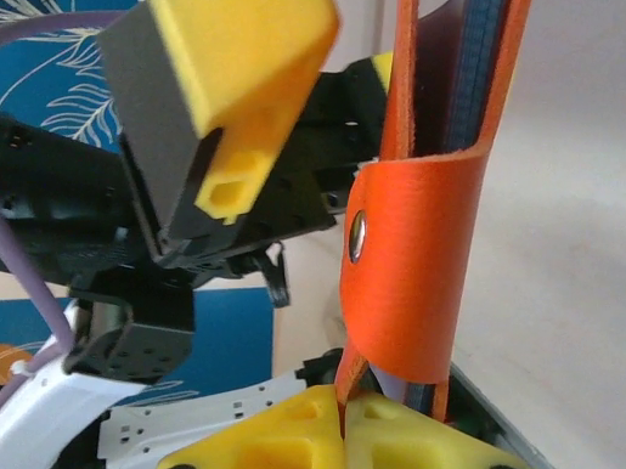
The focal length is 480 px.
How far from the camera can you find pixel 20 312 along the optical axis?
0.665 metres

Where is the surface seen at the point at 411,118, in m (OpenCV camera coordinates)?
(0.016, -0.019, 0.078)

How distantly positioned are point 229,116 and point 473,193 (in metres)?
0.056

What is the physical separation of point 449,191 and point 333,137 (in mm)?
145

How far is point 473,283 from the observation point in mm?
448

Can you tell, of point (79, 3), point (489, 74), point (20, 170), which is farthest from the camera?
point (79, 3)

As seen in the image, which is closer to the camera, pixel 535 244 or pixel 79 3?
pixel 535 244

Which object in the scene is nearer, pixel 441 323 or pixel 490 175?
pixel 441 323

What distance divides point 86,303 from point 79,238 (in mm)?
84

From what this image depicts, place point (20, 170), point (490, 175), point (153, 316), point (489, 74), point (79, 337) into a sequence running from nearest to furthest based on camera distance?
1. point (489, 74)
2. point (20, 170)
3. point (153, 316)
4. point (79, 337)
5. point (490, 175)

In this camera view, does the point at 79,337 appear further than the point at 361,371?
Yes

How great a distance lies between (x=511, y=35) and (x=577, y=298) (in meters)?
0.305

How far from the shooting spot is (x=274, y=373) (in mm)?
811

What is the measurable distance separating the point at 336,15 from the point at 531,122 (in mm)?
314

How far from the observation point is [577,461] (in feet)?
1.063

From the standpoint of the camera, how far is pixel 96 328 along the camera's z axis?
26.8 cm

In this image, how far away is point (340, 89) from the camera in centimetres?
21.6

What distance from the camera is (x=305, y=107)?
0.201 meters

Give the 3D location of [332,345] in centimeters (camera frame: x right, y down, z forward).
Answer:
(3.5, 19.4, 83.3)

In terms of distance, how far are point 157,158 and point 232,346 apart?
68.2cm

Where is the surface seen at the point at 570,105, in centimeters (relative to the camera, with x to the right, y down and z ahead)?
(18.1, -9.1, 32.5)

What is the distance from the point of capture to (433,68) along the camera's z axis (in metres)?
0.079

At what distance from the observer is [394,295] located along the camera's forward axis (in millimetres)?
72
